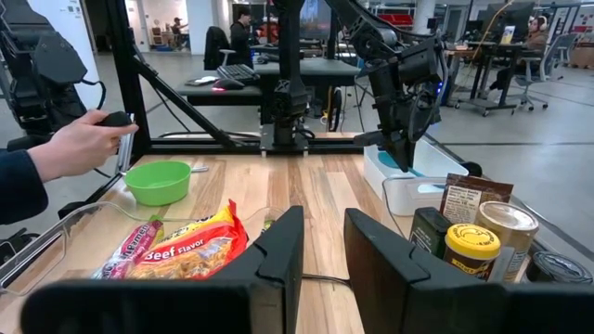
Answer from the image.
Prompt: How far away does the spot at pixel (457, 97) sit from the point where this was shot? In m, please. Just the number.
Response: 4.97

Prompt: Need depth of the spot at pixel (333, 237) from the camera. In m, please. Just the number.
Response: 0.49

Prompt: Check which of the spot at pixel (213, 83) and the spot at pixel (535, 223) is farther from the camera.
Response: spot at pixel (213, 83)

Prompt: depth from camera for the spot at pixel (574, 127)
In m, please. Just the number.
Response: 3.98

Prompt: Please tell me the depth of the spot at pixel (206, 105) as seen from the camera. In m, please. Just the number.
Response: 1.17

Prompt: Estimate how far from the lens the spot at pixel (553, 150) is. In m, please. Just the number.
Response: 3.24

